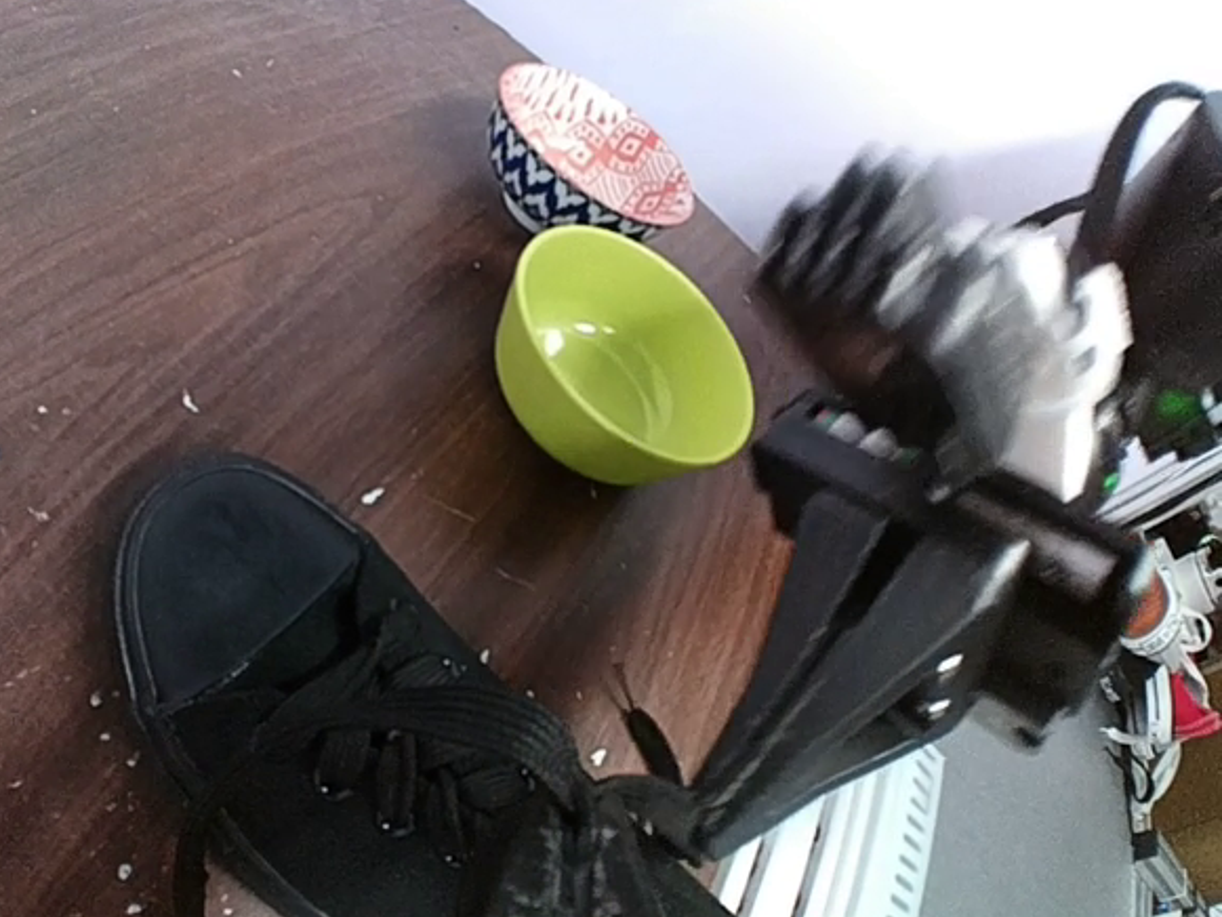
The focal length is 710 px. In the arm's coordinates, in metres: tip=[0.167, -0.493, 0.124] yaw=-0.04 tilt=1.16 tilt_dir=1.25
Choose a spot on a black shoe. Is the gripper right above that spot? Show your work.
Black shoe: pixel (388, 796)
Going straight down, the gripper lands at: (410, 852)
Offset right in the picture ≈ -0.007 m
Offset up in the picture ≈ 0.012 m
Picture right, in the arm's axes = (cos(yaw), sin(yaw)) = (cos(-0.04), sin(-0.04)) = (0.999, -0.040)
Picture up, in the arm's axes = (-sin(yaw), cos(yaw)) = (0.040, 0.999)
Move = offset right × picture right + offset up × picture up = -0.007 × (0.999, -0.040) + 0.012 × (0.040, 0.999) = (-0.007, 0.012) m
Target = tip + move = (0.167, -0.493) + (-0.007, 0.012) = (0.160, -0.481) m
Length of the move = √((-0.007)² + 0.012²) = 0.014 m
Lined up (within 0.02 m)? 0.014 < 0.02, so yes
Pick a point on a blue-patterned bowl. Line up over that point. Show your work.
Blue-patterned bowl: pixel (636, 188)
Going straight down, the gripper lands at: (410, 852)
Offset right in the picture ≈ 0.081 m
Offset up in the picture ≈ 0.329 m
Picture right, in the arm's axes = (cos(yaw), sin(yaw)) = (cos(-0.04), sin(-0.04)) = (0.999, -0.040)
Picture up, in the arm's axes = (-sin(yaw), cos(yaw)) = (0.040, 0.999)
Move = offset right × picture right + offset up × picture up = 0.081 × (0.999, -0.040) + 0.329 × (0.040, 0.999) = (0.094, 0.325) m
Target = tip + move = (0.167, -0.493) + (0.094, 0.325) = (0.261, -0.168) m
Length of the move = √(0.094² + 0.325²) = 0.338 m
Already lined up (within 0.02 m)? 0.338 ≥ 0.02, so no
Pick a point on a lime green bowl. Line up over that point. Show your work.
Lime green bowl: pixel (621, 367)
Going straight down, the gripper lands at: (410, 852)
Offset right in the picture ≈ 0.082 m
Offset up in the picture ≈ 0.210 m
Picture right, in the arm's axes = (cos(yaw), sin(yaw)) = (cos(-0.04), sin(-0.04)) = (0.999, -0.040)
Picture up, in the arm's axes = (-sin(yaw), cos(yaw)) = (0.040, 0.999)
Move = offset right × picture right + offset up × picture up = 0.082 × (0.999, -0.040) + 0.210 × (0.040, 0.999) = (0.090, 0.207) m
Target = tip + move = (0.167, -0.493) + (0.090, 0.207) = (0.257, -0.286) m
Length of the move = √(0.090² + 0.207²) = 0.226 m
Already lined up (within 0.02 m)? 0.226 ≥ 0.02, so no
